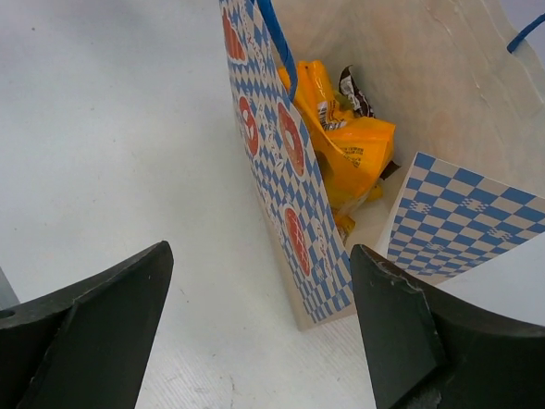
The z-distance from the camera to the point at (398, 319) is 94mm.
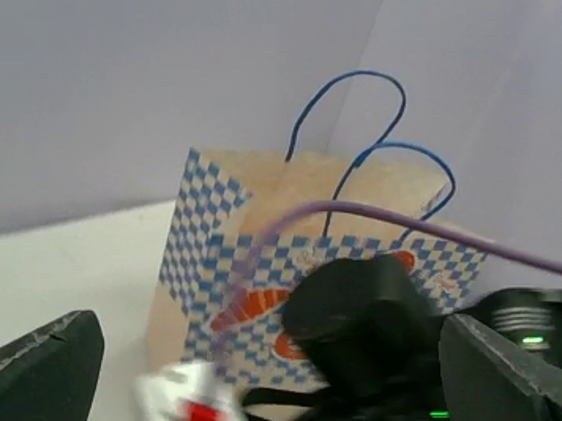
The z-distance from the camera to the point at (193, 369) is 324mm.
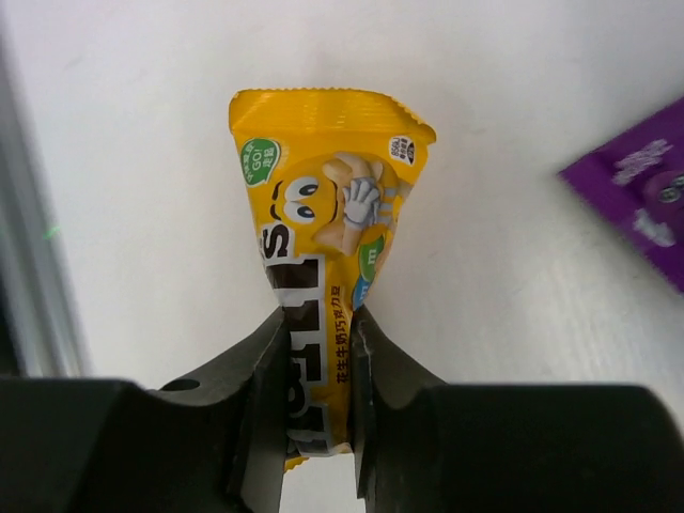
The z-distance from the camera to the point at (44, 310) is 240mm.
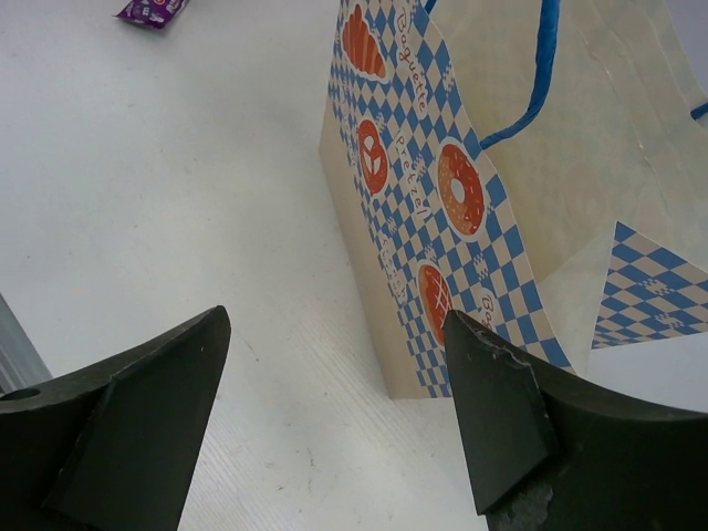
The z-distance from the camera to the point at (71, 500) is 69mm.
